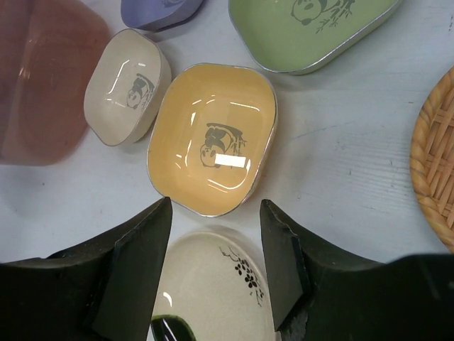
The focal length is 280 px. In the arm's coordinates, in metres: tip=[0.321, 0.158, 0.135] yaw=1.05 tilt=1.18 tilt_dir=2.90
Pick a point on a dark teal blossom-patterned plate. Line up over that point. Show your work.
Dark teal blossom-patterned plate: pixel (213, 298)
Going straight down, the gripper lands at: (295, 216)
Gap right in the image ≈ -0.088 m
Gap up in the image ≈ -0.079 m
Image right, in the arm's axes = (cos(yaw), sin(yaw)) = (cos(1.05), sin(1.05)) = (0.498, 0.867)
Image up, in the arm's axes = (-sin(yaw), cos(yaw)) = (-0.867, 0.498)
Move = gap right · image right + gap up · image up = -0.088 · (0.498, 0.867) + (-0.079) · (-0.867, 0.498) = (0.025, -0.116) m
New position = tip + move = (0.321, 0.158) + (0.025, -0.116) = (0.346, 0.042) m
Length of the move = √(0.025² + (-0.116)²) = 0.119 m
Lined up to begin with (within 0.02 m)? 0.119 ≥ 0.02, so no
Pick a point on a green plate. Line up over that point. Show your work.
Green plate: pixel (291, 35)
Going straight down, the gripper lands at: (295, 216)
Gap right in the image ≈ 0.008 m
Gap up in the image ≈ 0.174 m
Image right, in the arm's axes = (cos(yaw), sin(yaw)) = (cos(1.05), sin(1.05)) = (0.498, 0.867)
Image up, in the arm's axes = (-sin(yaw), cos(yaw)) = (-0.867, 0.498)
Move = gap right · image right + gap up · image up = 0.008 · (0.498, 0.867) + 0.174 · (-0.867, 0.498) = (-0.147, 0.094) m
New position = tip + move = (0.321, 0.158) + (-0.147, 0.094) = (0.174, 0.252) m
Length of the move = √((-0.147)² + 0.094²) = 0.174 m
Lined up to begin with (within 0.02 m)? 0.174 ≥ 0.02, so no
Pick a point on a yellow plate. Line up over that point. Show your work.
Yellow plate: pixel (215, 127)
Going straight down, the gripper lands at: (295, 216)
Gap right in the image ≈ -0.085 m
Gap up in the image ≈ 0.099 m
Image right, in the arm's axes = (cos(yaw), sin(yaw)) = (cos(1.05), sin(1.05)) = (0.498, 0.867)
Image up, in the arm's axes = (-sin(yaw), cos(yaw)) = (-0.867, 0.498)
Move = gap right · image right + gap up · image up = -0.085 · (0.498, 0.867) + 0.099 · (-0.867, 0.498) = (-0.128, -0.024) m
New position = tip + move = (0.321, 0.158) + (-0.128, -0.024) = (0.193, 0.134) m
Length of the move = √((-0.128)² + (-0.024)²) = 0.130 m
Lined up to begin with (within 0.02 m)? 0.130 ≥ 0.02, so no
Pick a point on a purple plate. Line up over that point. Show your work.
Purple plate: pixel (142, 14)
Going straight down, the gripper lands at: (295, 216)
Gap right in the image ≈ -0.202 m
Gap up in the image ≈ 0.289 m
Image right, in the arm's axes = (cos(yaw), sin(yaw)) = (cos(1.05), sin(1.05)) = (0.498, 0.867)
Image up, in the arm's axes = (-sin(yaw), cos(yaw)) = (-0.867, 0.498)
Move = gap right · image right + gap up · image up = -0.202 · (0.498, 0.867) + 0.289 · (-0.867, 0.498) = (-0.351, -0.031) m
New position = tip + move = (0.321, 0.158) + (-0.351, -0.031) = (-0.030, 0.127) m
Length of the move = √((-0.351)² + (-0.031)²) = 0.352 m
Lined up to begin with (within 0.02 m)? 0.352 ≥ 0.02, so no
